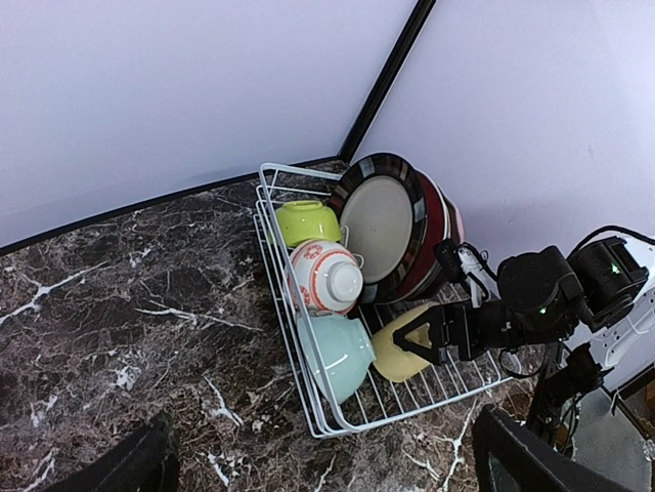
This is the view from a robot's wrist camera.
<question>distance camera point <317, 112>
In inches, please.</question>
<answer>From the lens, point <317, 112> is about 29.9 in away.</answer>
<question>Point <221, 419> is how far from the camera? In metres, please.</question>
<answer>The camera is separated from point <221, 419> by 0.348 m.</answer>
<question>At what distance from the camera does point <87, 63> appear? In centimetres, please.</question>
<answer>Seen from the camera, point <87, 63> lies at a depth of 32.1 cm.</answer>
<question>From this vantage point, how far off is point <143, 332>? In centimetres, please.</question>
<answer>From where the picture was taken, point <143, 332> is about 38.1 cm away.</answer>
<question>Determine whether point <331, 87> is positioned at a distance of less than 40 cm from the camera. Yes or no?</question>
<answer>No</answer>
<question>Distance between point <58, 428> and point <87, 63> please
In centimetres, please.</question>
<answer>The distance from point <58, 428> to point <87, 63> is 41.4 cm.</answer>
